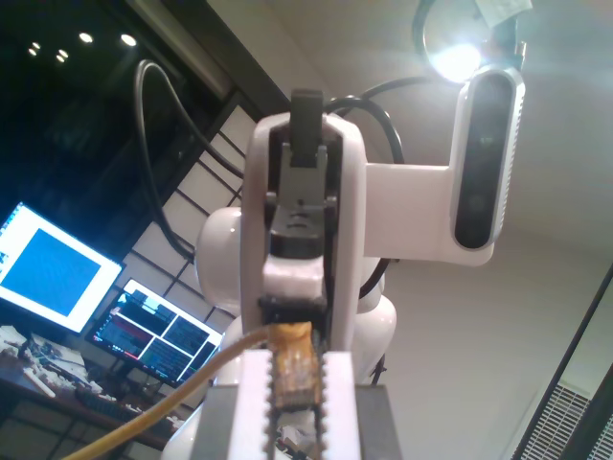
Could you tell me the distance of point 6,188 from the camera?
235.7 cm

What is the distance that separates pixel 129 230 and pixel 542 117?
5.860 ft

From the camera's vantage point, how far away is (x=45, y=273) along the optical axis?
6.689 feet

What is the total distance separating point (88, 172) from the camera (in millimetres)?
2525

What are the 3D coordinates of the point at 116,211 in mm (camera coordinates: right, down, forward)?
(-845, -103, 2591)

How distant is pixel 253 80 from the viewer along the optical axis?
271.8 centimetres

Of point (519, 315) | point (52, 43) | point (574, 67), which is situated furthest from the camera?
point (519, 315)

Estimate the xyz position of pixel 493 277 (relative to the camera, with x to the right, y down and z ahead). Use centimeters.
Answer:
(93.1, 21.4, 293.9)

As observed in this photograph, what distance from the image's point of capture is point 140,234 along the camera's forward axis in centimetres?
266.3

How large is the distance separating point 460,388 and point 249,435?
108.71 inches

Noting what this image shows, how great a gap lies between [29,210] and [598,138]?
204.3 cm

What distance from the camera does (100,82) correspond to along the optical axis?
2530 mm

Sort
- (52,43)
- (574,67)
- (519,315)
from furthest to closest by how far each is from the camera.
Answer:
1. (519,315)
2. (52,43)
3. (574,67)

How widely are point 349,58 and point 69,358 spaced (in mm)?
1676

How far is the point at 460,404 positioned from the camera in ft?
8.672

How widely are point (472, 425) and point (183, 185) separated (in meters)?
1.673

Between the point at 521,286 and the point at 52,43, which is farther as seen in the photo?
the point at 521,286

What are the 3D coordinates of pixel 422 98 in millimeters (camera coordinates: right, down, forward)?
(496, -587, 2528)

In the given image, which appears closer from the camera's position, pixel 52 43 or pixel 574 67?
pixel 574 67

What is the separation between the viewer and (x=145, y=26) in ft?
8.579

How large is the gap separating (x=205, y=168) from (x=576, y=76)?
1.592 meters

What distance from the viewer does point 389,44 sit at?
7.771 feet

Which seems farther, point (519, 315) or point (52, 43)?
point (519, 315)
